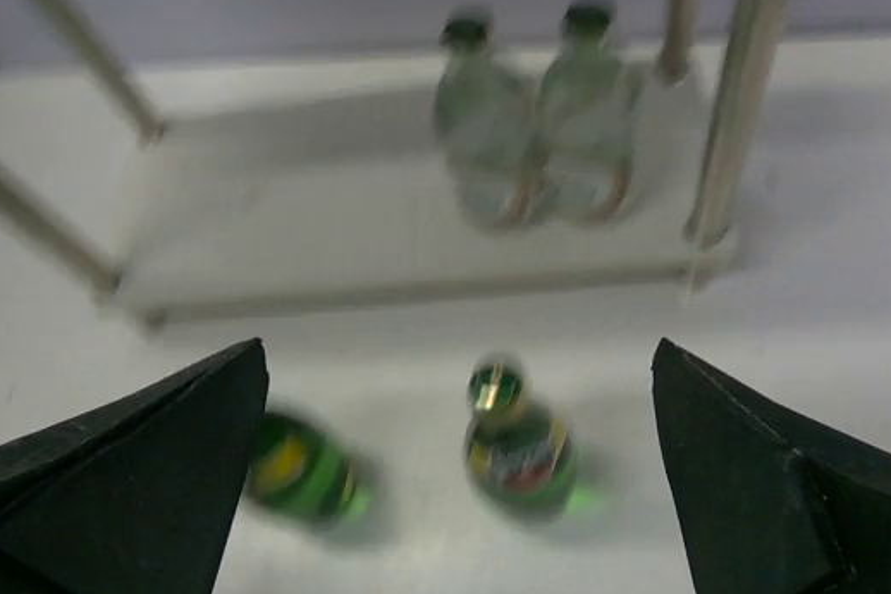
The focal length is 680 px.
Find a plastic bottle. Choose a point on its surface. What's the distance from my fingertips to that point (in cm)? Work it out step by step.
Where the fingertips would meet: at (455, 361), depth: about 14.9 cm
Plastic bottle: at (590, 90), depth: about 38.7 cm
Forward = object depth - fingertip depth = 38.7 - 14.9 = 23.8 cm
Right of the fingertips: about 6.9 cm
Down from the fingertips: about -12.5 cm
Total distance = sqrt(forward^2 + right^2 + down^2) = sqrt(23.8^2 + 6.9^2 + (-12.5)^2) = 27.8 cm
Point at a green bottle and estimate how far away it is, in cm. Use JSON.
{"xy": [522, 460], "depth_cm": 35.0}
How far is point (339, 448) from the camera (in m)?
0.459
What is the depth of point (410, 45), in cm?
70.2
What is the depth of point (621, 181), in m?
0.443
